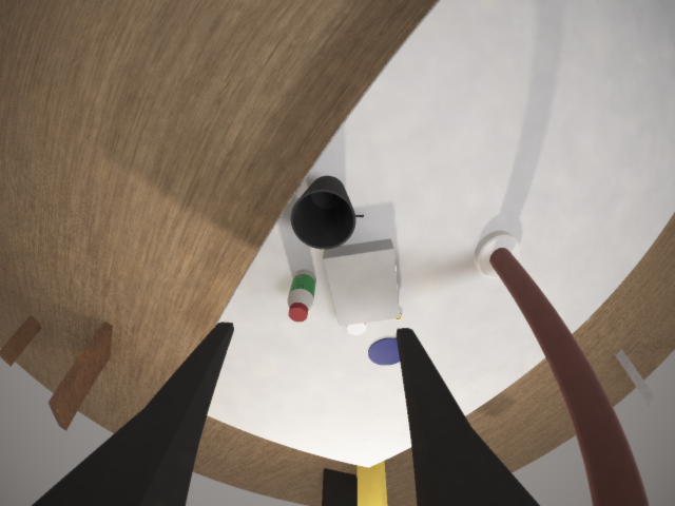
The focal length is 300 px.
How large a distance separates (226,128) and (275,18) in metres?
0.484

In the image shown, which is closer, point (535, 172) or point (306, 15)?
point (535, 172)

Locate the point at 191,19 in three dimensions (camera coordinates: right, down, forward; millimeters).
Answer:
(-584, -934, 860)

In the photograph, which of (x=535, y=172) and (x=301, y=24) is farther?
(x=301, y=24)

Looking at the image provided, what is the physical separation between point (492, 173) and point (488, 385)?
59.3cm

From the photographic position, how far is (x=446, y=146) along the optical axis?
42.0 cm

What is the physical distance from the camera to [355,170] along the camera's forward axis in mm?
444

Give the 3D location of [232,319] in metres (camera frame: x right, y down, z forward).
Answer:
(-0.220, 0.140, 0.600)

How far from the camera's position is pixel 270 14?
874 mm

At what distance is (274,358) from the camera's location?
65.6 cm

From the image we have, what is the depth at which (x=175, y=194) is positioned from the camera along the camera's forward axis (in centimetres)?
124.1

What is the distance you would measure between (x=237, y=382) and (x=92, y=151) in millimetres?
1351

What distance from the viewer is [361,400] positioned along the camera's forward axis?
734 millimetres

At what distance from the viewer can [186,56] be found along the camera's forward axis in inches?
36.99

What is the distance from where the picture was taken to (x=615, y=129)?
370mm

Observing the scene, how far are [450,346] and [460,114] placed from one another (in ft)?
1.587

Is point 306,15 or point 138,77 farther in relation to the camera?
point 138,77
